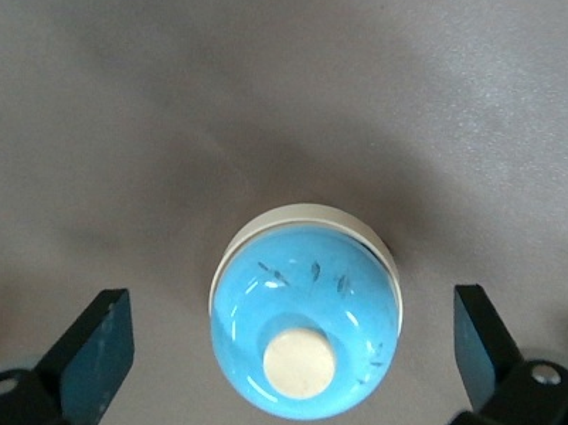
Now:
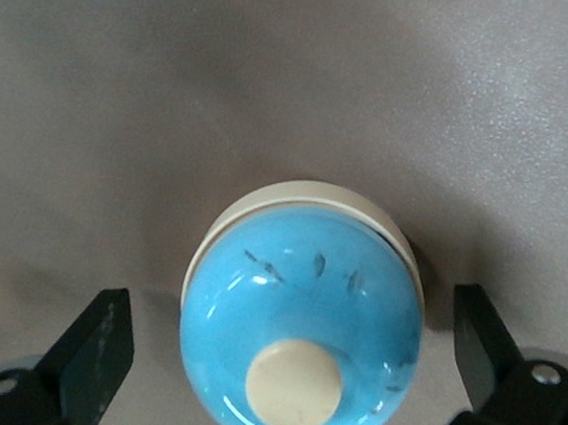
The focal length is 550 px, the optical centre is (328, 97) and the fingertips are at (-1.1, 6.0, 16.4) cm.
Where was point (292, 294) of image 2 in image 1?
[296, 294]
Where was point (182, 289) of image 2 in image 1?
[209, 293]
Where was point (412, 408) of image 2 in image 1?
[395, 380]
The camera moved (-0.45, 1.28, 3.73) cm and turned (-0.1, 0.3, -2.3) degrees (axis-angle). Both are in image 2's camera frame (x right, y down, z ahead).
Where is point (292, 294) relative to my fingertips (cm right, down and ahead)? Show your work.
In image 1: (296, 294)
Lens distortion: small
Without the rotation = (296, 294) rotated by (0.1, -0.3, 2.3) degrees = (285, 291)
Parallax in x = 285 - 292 = -7 px, too small to triangulate
Estimated depth: about 11.7 cm
Right of the camera = (x - centre x) * depth / focal length = (292 - 328) * 11.7 / 550 = -0.8 cm
Down from the camera = (y - centre y) * depth / focal length = (294 - 97) * 11.7 / 550 = 4.2 cm
From the fingertips = (right, down, depth) - fingertips = (-0.8, 4.2, 11.7) - (-1.1, 6.0, 16.4) = (0.3, -1.8, -4.7) cm
If I closed now, would that point be between the fingertips? no
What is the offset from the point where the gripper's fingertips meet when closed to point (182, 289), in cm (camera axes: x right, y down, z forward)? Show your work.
In image 1: (209, 293)
Lens distortion: small
Without the rotation = (209, 293) rotated by (0.1, -0.3, 2.3) degrees = (198, 287)
Parallax in x = 198 - 182 = 16 px
Pixels from centre = 198 - 328 = -130 px
Depth = (focal length * move right - pixels from centre * move ahead) / parallax = (550 * (-0.45) - (-130) * 3.73) / 16 = (-247.5 - (-484.9)) / 16 = 237.4 / 16 = 14.8 cm
Right of the camera = (x - centre x) * depth / focal length = (182 - 328) * 14.8 / 550 = -3.9 cm
Down from the camera = (y - centre y) * depth / focal length = (289 - 97) * 14.8 / 550 = 5.2 cm
From the fingertips = (right, down, depth) - fingertips = (-3.9, 5.2, 14.8) - (-1.1, 6.0, 16.4) = (-2.8, -0.8, -1.6) cm
If I closed now, would that point be between the fingertips? maybe
